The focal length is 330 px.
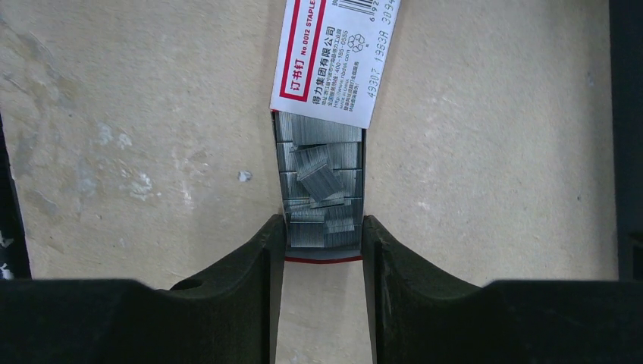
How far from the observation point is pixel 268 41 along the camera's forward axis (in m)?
0.13

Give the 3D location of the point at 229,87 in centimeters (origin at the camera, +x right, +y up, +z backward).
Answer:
(-3.9, 4.0, -13.1)

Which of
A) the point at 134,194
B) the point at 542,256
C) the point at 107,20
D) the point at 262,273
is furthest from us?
the point at 542,256

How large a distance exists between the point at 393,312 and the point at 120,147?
12.7 cm

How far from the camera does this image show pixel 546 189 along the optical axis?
0.15 meters

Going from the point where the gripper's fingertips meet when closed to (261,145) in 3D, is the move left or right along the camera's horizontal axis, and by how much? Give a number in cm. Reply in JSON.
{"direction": "left", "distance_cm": 2.7}

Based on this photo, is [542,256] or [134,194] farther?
[542,256]

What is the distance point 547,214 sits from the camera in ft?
0.53

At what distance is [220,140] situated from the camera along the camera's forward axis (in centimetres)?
13.8

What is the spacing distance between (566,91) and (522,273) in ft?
0.30

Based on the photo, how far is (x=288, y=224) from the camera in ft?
0.46

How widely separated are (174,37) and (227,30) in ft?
0.07

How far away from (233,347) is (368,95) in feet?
0.30

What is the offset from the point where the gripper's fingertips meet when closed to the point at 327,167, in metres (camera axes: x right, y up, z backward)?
(0.001, 0.023, 0.020)

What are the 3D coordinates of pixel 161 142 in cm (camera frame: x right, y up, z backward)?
(-6.9, 1.9, -13.7)

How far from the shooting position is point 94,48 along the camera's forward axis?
0.12m

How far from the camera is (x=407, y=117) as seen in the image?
13.9 centimetres

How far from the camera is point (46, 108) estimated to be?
13.0 cm

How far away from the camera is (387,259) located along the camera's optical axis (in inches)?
3.60

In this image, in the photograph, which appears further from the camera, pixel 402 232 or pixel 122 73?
pixel 402 232

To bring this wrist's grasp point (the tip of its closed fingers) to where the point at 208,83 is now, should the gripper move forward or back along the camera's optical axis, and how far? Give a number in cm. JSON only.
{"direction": "back", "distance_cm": 2.0}

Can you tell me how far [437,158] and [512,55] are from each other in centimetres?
5.0

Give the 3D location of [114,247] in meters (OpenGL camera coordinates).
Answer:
(-0.100, -0.028, -0.153)

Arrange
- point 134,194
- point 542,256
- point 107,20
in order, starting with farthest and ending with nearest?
point 542,256
point 134,194
point 107,20

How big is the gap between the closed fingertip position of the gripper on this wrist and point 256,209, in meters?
0.03

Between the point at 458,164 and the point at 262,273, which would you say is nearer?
the point at 262,273

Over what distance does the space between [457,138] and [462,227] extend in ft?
0.15
